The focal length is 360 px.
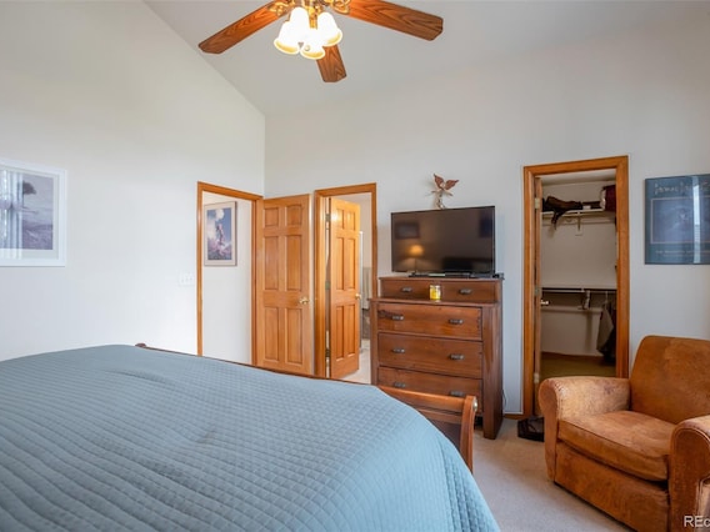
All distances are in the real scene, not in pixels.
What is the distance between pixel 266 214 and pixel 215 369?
3.03 m

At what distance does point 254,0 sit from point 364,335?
471 cm

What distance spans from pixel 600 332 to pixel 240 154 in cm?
472

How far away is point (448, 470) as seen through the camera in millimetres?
1033

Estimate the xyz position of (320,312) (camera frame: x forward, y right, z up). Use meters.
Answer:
(3.99, -0.37, -0.52)

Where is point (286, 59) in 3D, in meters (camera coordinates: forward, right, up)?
(3.44, -0.64, 1.97)

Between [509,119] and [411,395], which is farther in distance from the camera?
[509,119]

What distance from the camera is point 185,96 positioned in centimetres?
350

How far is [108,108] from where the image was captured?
9.64 feet

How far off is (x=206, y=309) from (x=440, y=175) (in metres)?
3.11

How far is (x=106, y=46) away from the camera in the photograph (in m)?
2.93

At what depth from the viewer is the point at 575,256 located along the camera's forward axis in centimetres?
459

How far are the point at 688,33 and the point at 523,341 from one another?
2530 millimetres

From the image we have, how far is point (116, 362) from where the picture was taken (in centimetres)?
161

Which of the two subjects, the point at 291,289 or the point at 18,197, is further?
the point at 291,289

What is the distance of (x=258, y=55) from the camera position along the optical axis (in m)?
3.45

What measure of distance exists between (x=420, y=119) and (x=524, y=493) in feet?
10.1

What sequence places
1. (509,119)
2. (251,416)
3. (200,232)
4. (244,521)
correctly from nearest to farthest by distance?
(244,521)
(251,416)
(509,119)
(200,232)

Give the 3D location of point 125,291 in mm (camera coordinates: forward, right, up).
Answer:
(3050, -1906, -214)

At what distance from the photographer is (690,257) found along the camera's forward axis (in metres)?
2.47

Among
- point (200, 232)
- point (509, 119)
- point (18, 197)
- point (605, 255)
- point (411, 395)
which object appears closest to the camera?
point (411, 395)

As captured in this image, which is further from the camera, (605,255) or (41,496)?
(605,255)

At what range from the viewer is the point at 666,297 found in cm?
255
